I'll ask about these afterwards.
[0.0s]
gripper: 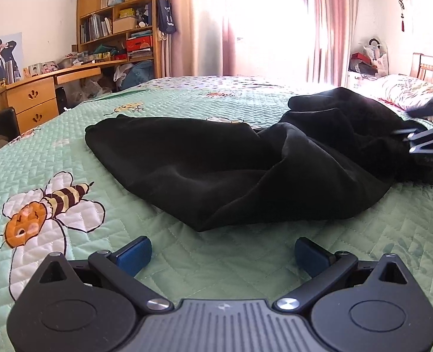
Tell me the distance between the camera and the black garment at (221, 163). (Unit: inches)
8.2

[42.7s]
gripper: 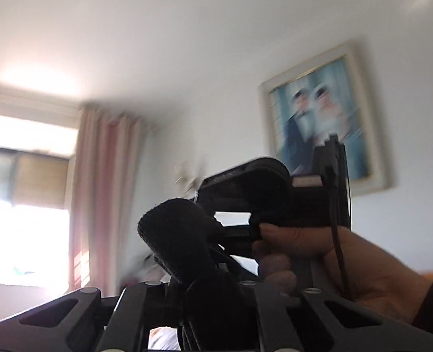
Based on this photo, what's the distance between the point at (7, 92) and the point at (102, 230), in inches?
62.6

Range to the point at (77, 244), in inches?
90.1

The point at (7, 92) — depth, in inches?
85.9

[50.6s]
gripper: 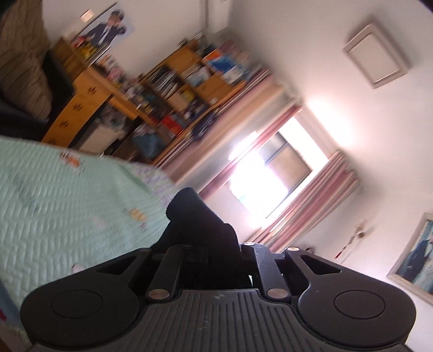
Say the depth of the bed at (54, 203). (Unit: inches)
14.6

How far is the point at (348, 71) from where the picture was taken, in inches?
58.5

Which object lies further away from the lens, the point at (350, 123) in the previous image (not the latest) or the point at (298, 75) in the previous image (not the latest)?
point at (298, 75) in the previous image (not the latest)

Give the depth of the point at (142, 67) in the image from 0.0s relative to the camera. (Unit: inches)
78.1

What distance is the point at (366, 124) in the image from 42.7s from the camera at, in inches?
54.0

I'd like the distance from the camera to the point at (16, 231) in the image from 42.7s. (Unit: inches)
96.1

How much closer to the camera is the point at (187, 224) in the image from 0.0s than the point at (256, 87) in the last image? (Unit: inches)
96.4

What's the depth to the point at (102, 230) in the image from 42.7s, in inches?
96.3

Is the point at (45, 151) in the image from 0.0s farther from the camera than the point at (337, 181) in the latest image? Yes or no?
No.

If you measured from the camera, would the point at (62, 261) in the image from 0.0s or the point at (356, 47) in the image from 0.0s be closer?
point at (62, 261) in the image from 0.0s

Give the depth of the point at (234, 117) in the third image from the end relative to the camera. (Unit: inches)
17.5

